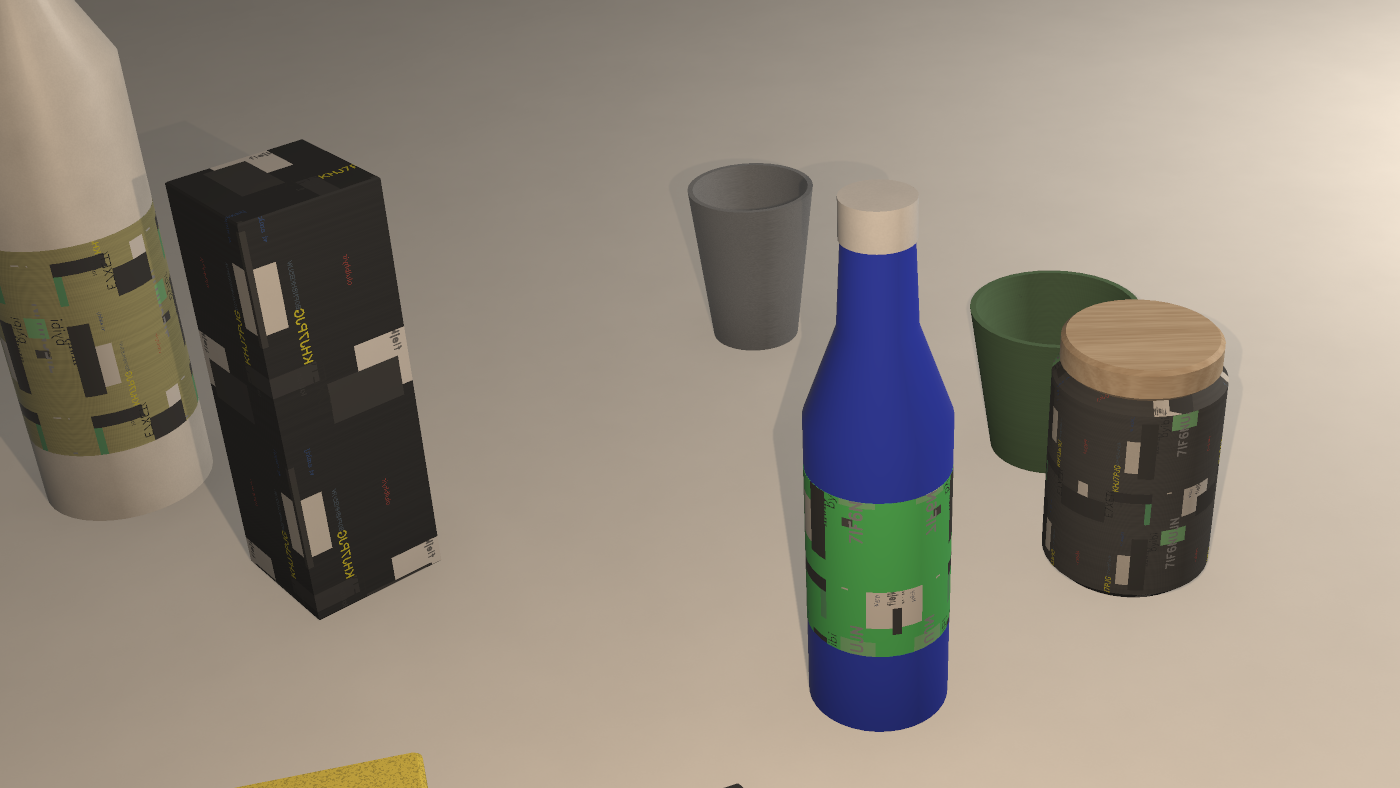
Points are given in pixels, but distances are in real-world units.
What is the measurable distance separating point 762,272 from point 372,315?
0.286m

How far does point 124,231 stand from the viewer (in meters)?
0.819

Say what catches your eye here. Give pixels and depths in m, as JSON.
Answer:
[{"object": "bottle", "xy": [878, 481], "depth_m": 0.643}, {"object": "jar", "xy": [1134, 446], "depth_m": 0.728}]

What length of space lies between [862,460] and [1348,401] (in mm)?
402

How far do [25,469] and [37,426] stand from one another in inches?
3.19

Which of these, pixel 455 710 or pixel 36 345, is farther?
pixel 36 345

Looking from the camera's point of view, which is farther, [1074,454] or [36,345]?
[36,345]

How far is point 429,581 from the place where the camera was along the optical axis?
0.816m

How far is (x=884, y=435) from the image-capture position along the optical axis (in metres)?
0.635

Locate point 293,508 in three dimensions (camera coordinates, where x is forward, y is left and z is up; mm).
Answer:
(763, 185, -52)

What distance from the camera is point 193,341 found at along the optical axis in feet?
3.448

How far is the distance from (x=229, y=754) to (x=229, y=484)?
0.221m

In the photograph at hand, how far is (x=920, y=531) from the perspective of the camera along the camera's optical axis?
65.9cm

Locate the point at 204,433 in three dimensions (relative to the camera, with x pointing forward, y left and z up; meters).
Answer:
(0.909, 0.268, -0.021)

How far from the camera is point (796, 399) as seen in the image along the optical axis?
0.949 metres

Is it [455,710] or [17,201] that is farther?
[17,201]

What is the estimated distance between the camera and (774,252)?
3.161ft

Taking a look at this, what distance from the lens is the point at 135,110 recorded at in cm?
143.2
